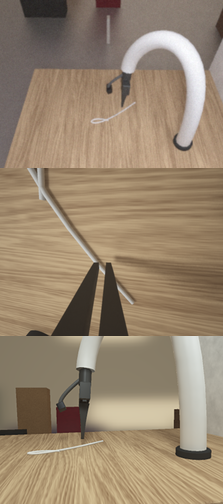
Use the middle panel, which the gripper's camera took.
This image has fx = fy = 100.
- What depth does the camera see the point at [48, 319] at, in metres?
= 0.231
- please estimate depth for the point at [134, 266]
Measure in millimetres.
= 133
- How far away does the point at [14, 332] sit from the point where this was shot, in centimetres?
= 29.9
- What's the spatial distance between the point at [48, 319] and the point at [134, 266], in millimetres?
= 248
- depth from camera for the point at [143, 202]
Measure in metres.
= 0.101
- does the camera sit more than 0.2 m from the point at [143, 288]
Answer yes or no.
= no
